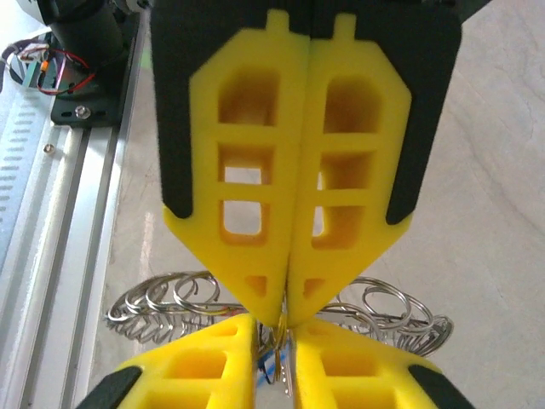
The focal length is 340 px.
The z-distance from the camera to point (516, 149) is 13.4 inches.
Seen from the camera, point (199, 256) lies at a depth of 2.6 inches.
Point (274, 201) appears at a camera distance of 2.5 inches.
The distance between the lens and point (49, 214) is 12.0 inches.
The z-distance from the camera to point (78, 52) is 13.4 inches.
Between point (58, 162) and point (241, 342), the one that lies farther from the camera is point (58, 162).
